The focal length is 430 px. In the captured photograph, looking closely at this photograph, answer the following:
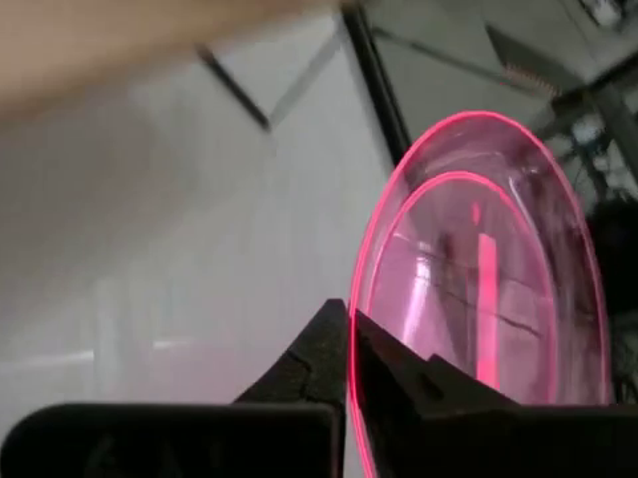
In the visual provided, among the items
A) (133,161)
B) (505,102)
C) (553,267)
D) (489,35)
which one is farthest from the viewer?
(489,35)

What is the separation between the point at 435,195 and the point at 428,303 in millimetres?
39

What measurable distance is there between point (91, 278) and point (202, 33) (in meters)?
0.154

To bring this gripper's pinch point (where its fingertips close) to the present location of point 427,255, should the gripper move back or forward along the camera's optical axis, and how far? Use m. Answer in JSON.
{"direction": "forward", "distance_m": 0.043}

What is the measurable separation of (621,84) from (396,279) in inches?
108.10

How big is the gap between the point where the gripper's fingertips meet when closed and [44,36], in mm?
109

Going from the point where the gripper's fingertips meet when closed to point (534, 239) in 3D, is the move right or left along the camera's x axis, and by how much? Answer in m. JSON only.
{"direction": "right", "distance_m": 0.086}

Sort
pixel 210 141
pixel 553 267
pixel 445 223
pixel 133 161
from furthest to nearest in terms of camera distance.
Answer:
pixel 210 141 > pixel 133 161 > pixel 553 267 > pixel 445 223

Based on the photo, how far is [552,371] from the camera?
17.9cm

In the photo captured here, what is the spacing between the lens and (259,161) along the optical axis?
338 millimetres

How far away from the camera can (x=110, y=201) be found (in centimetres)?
25.8

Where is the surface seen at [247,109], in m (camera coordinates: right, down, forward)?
(-0.059, -0.107, 0.353)

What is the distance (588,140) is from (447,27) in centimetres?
103.8

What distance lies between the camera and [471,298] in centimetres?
16.0

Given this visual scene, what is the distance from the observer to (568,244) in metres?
0.194

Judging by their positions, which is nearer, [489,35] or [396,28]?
[396,28]

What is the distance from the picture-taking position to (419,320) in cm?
14.6

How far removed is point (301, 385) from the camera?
6.4 cm

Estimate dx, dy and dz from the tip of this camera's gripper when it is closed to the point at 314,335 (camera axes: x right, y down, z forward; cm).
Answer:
(-0.6, 0.0, -2.6)

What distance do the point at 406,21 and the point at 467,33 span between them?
0.594 meters

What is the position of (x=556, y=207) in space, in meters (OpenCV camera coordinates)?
(0.102, -0.013, 0.190)

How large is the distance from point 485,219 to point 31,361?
0.220m

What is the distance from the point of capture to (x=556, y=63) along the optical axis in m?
3.385

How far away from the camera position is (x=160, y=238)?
0.266 m

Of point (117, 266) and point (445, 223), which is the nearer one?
point (445, 223)

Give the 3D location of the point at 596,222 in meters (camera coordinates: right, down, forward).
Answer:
(1.253, -0.075, 1.993)

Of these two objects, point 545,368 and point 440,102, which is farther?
point 440,102
